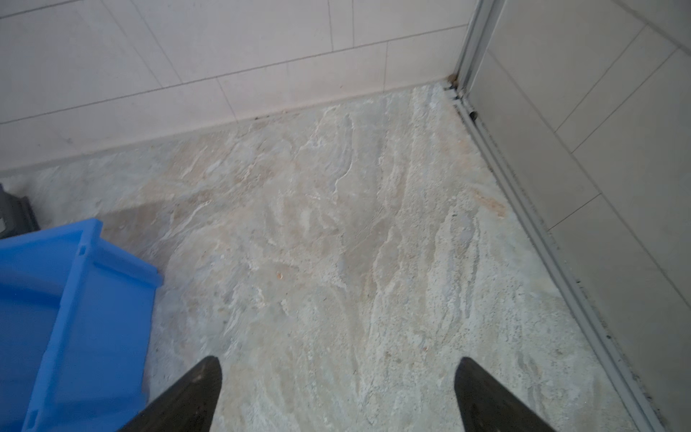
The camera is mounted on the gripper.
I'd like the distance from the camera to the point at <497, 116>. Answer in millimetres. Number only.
436
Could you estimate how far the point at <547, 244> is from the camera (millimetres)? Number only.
362
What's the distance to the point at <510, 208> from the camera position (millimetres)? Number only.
348
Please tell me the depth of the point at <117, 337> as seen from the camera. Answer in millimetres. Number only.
273
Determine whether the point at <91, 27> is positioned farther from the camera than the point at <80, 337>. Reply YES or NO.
YES
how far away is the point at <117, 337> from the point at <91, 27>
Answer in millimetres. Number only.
391
